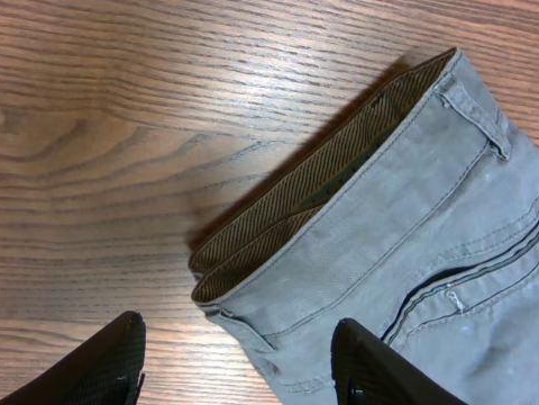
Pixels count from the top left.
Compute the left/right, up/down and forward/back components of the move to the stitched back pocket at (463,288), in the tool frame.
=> Right 14.4cm; down 8.0cm; forward 11.6cm.
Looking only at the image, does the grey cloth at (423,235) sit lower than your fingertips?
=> No.
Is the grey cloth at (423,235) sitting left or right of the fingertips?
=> Right.
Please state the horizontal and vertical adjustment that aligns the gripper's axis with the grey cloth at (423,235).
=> Right 10.6cm; down 3.7cm.
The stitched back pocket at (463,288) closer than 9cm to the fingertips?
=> No.
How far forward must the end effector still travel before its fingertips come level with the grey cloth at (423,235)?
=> About 10.9cm.
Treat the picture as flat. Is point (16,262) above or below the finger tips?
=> Above.
